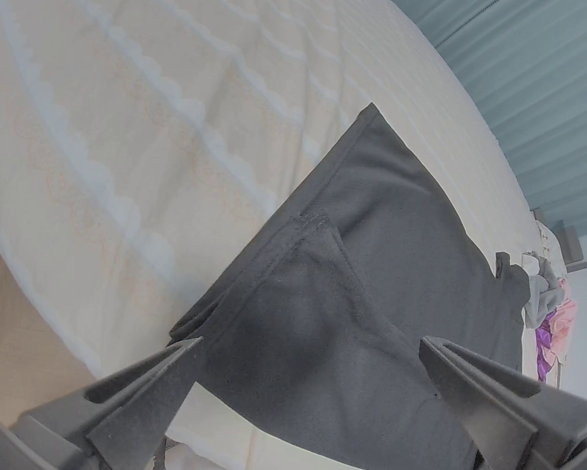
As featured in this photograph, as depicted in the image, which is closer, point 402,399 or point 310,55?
point 402,399

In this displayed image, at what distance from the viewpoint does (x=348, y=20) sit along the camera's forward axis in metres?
0.36

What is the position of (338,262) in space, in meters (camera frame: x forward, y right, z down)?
(0.175, 0.034, 0.021)

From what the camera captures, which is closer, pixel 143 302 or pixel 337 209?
pixel 143 302

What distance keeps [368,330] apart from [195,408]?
13.2 centimetres

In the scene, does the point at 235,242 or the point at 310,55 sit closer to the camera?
the point at 235,242

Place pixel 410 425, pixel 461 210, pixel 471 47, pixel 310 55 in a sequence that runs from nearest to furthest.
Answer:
1. pixel 410 425
2. pixel 310 55
3. pixel 461 210
4. pixel 471 47

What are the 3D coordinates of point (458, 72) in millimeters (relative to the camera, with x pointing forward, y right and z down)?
(1011, 963, -968)

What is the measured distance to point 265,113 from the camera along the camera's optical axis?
0.608 ft

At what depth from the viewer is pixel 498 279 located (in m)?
0.35

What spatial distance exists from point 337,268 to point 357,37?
43.7cm

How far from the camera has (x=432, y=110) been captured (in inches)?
16.35

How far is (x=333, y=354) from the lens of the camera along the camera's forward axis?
0.496 feet

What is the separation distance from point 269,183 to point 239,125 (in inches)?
2.09

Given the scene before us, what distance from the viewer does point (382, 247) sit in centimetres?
20.7

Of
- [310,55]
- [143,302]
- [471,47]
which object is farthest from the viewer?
[471,47]

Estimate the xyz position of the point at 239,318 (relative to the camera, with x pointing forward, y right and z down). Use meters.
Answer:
(0.133, -0.032, 0.049)

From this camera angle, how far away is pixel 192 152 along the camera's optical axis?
14.5cm

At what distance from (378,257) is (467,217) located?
0.28 metres

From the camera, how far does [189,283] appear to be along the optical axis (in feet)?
0.41

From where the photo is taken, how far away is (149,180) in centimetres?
12.7

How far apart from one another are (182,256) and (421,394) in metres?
0.24

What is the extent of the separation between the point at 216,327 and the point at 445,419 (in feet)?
0.90
